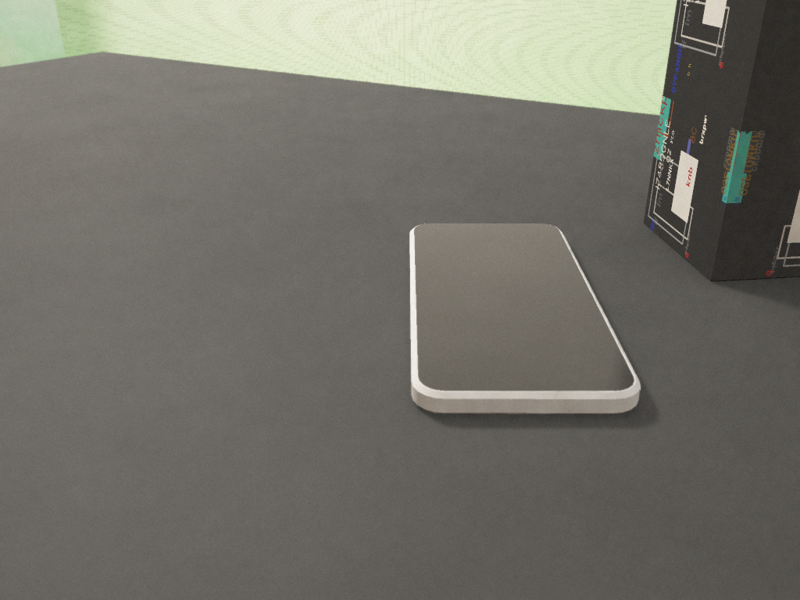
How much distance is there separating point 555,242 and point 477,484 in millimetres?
156

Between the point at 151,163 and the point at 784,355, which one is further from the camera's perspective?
the point at 151,163

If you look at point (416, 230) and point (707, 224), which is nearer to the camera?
point (707, 224)

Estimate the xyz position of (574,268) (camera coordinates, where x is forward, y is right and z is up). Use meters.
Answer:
(0.301, 0.070, 0.013)

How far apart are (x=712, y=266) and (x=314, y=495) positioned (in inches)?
7.78

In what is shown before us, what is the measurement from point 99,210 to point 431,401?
248 millimetres

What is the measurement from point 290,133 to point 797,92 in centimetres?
34.8

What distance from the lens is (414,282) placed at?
0.290 metres

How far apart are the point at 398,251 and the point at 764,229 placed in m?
0.152

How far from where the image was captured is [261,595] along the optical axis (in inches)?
6.44

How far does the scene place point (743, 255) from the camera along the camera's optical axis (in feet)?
0.995

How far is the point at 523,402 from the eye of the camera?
8.69 inches

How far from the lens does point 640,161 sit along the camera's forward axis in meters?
0.469

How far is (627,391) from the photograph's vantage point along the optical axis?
0.222 m

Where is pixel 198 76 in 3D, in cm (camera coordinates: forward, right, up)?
(74.5, -20.0, 22.2)

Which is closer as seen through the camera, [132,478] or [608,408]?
[132,478]

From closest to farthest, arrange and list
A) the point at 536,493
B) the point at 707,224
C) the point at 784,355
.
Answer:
the point at 536,493
the point at 784,355
the point at 707,224

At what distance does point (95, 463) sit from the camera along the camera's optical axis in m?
0.204

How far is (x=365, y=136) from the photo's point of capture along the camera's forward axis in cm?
52.8

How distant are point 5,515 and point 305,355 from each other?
10.2 centimetres

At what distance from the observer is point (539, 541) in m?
0.178

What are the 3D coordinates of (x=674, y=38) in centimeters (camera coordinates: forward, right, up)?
(32.7, 12.0, 11.4)

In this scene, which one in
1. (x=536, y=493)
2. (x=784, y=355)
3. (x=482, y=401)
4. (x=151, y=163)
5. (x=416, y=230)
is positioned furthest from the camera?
(x=151, y=163)
